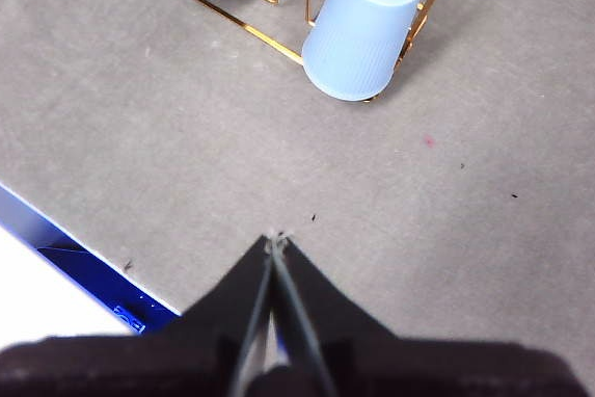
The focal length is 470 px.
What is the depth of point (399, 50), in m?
0.372
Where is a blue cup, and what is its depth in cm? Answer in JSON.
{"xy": [351, 48], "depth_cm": 35.5}
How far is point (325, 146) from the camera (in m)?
0.435
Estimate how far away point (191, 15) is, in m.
0.467
